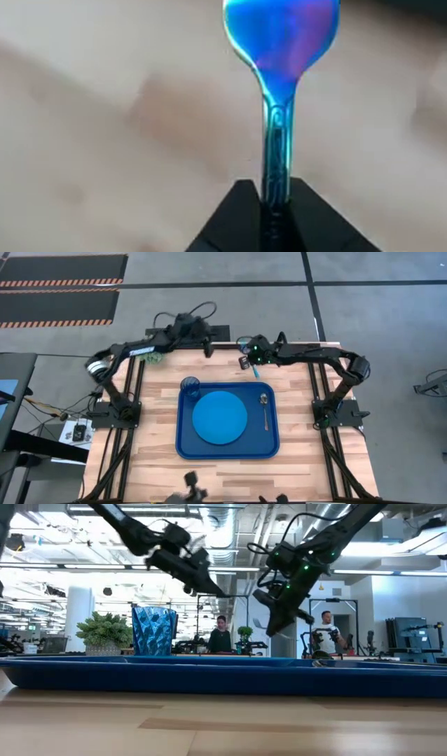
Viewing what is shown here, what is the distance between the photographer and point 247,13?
94 millimetres

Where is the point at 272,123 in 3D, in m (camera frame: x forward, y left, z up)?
(0.094, -0.010, 0.000)

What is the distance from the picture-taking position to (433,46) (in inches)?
7.63

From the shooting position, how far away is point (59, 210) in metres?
0.208

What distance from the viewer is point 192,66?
216 millimetres

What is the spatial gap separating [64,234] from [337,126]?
12.8 centimetres

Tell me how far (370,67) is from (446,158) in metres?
0.048

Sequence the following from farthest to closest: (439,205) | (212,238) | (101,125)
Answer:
(101,125) > (439,205) > (212,238)

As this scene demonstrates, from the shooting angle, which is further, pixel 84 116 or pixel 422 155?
pixel 84 116

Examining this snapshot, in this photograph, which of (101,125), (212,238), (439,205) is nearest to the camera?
(212,238)

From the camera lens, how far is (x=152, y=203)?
0.200 meters

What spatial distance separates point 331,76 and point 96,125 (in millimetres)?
111

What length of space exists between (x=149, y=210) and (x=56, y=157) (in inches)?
2.17

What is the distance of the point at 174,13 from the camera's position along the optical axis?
0.227 metres

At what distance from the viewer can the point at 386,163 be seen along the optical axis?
184 millimetres

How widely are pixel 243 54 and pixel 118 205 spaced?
0.427 feet

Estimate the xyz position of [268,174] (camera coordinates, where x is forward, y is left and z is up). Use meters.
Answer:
(0.094, -0.009, -0.010)

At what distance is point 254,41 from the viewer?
3.69 inches

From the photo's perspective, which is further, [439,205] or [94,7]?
[94,7]

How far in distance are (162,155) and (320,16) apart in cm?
12.6

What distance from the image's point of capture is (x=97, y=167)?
210 mm

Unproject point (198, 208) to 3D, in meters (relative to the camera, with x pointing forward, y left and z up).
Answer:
(0.195, 0.011, -0.035)
